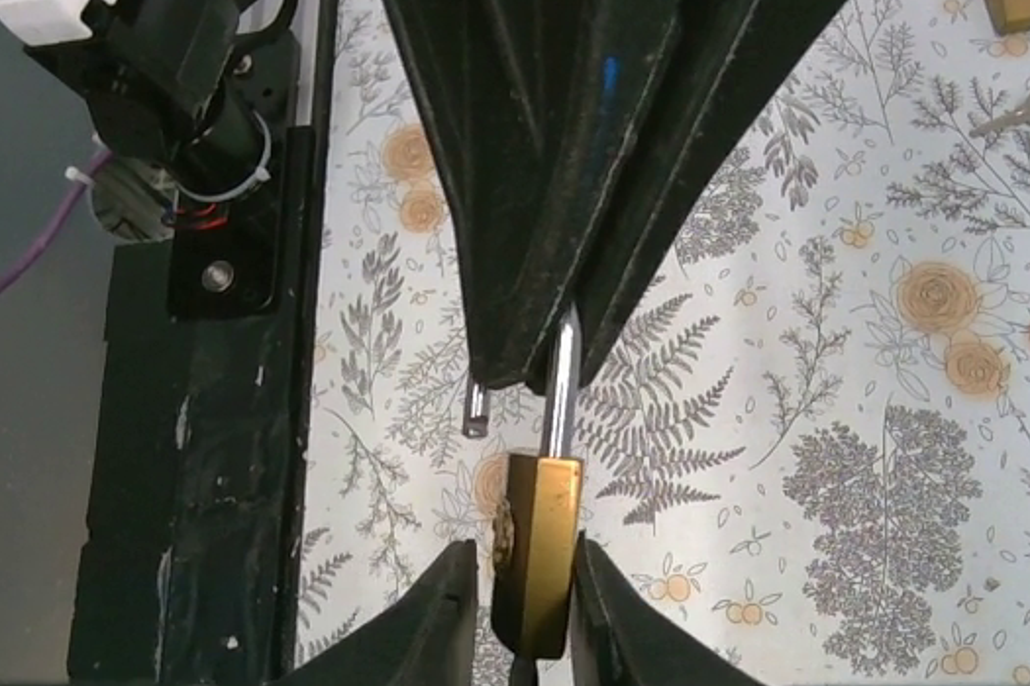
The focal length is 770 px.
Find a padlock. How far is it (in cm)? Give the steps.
Position in the image: (536, 522)
Edges: (523, 657), (557, 329)
Size in pixels = √((557 - 523)² + (657 - 329)²) = 330 px
Physical size ≈ 5.2 cm
Distance = focal length × physical size / size in pixels = 770 × 5.2 / 330 = 12.1 cm
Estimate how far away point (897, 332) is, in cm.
38.8
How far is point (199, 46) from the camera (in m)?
0.369
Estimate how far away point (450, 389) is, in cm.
41.9
